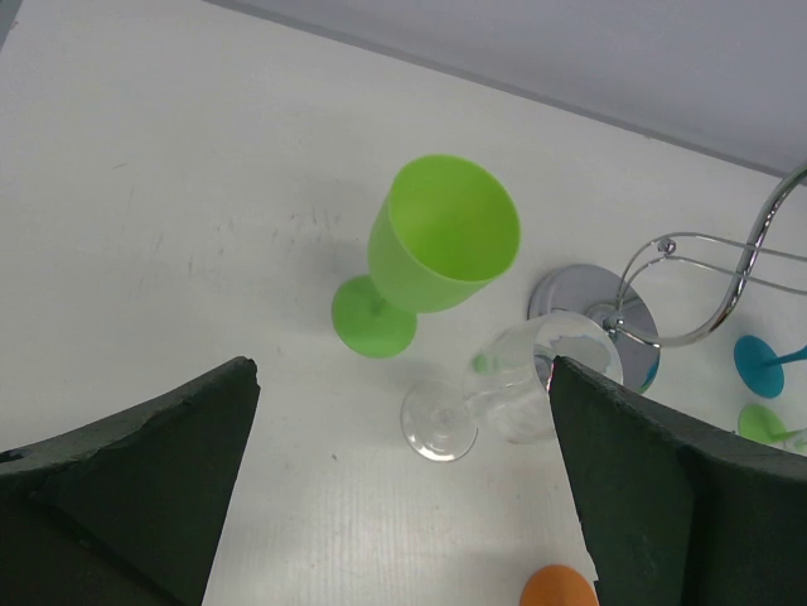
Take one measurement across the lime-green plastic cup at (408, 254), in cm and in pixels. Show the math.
True size: about 7.2 cm
Edges: (370, 235), (478, 289)
Size in pixels = sqrt((478 - 370)^2 + (289 - 235)^2) = 121 px
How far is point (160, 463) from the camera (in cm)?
9.1
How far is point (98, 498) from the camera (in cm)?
7.4
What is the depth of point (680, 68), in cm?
59.9
